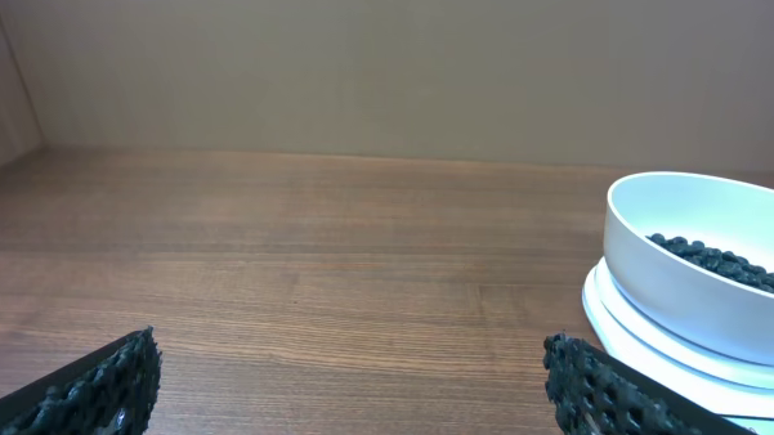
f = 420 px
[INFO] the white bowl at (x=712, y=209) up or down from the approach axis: down
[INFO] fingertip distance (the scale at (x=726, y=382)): 29.2cm
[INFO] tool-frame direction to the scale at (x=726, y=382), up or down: down
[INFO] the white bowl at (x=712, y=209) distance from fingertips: 38.2cm
